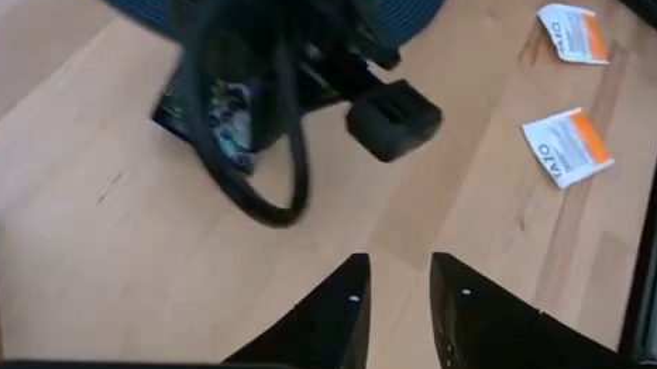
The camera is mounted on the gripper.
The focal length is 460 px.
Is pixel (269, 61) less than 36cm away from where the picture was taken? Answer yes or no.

Yes

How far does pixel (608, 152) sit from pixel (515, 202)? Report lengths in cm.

13.8cm

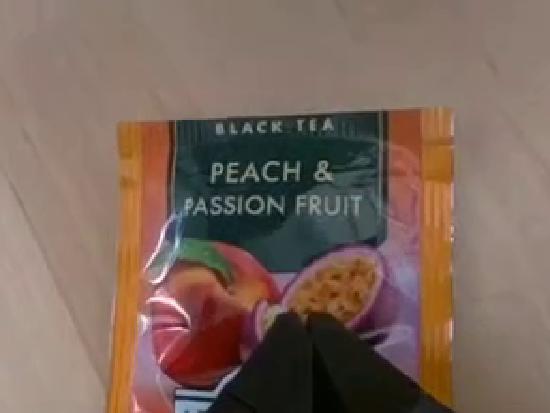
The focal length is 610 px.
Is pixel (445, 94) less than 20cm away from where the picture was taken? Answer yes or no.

Yes

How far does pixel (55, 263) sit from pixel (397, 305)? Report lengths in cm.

7.3cm

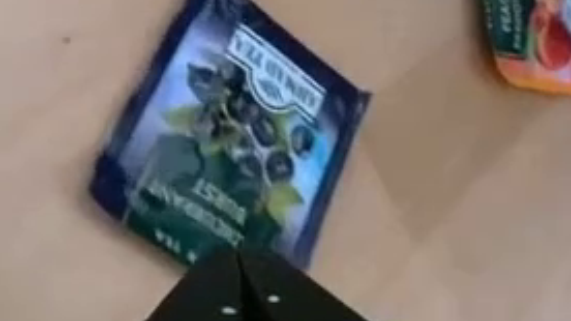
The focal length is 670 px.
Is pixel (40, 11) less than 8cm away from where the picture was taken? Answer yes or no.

No

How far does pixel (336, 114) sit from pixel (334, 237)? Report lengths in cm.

3.5cm

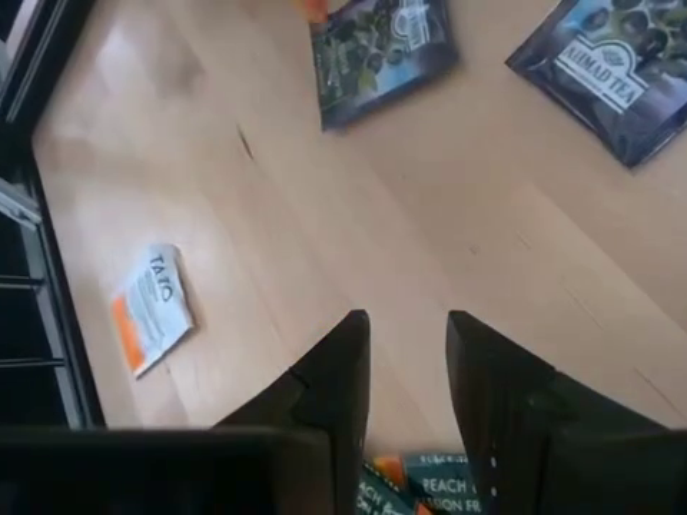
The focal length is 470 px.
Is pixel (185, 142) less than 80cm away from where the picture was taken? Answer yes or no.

Yes

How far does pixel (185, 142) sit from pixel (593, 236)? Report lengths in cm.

26.5cm

